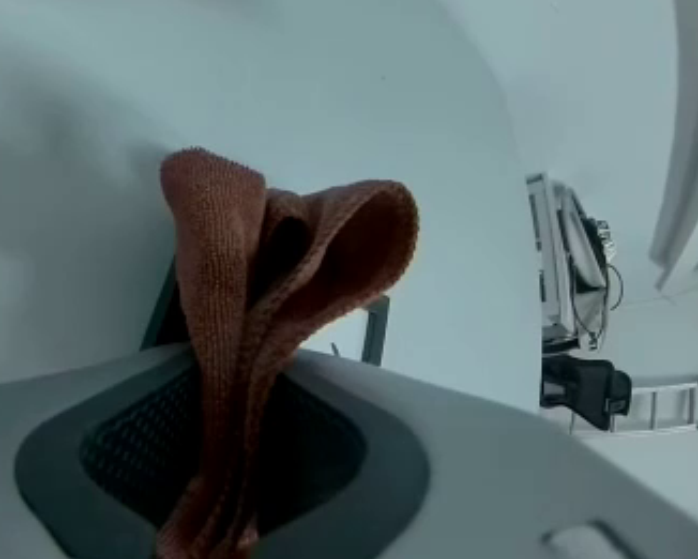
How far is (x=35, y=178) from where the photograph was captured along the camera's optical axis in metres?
0.08

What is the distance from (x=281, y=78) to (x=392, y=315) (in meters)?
0.19

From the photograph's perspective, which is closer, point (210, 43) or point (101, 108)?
point (101, 108)

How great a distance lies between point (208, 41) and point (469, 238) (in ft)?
1.21

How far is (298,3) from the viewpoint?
0.669 ft

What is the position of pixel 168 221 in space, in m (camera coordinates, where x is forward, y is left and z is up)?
(0.123, 0.077, 0.022)

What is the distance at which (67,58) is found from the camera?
80 mm

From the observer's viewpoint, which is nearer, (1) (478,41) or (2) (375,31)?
(2) (375,31)

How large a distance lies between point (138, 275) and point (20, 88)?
9.4 cm

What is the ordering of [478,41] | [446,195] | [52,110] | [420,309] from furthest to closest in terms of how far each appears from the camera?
1. [478,41]
2. [446,195]
3. [420,309]
4. [52,110]

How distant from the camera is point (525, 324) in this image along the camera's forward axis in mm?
643

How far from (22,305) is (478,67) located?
0.89 metres

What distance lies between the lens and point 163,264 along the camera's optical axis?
4.84 inches

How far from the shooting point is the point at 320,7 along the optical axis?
8.89 inches

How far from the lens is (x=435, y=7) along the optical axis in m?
0.53

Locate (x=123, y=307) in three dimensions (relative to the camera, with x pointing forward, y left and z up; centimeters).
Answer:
(10.9, 8.6, -1.6)

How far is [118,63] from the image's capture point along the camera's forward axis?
0.10 metres

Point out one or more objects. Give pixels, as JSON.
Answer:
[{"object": "rust-red woven cloth", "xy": [283, 258]}]
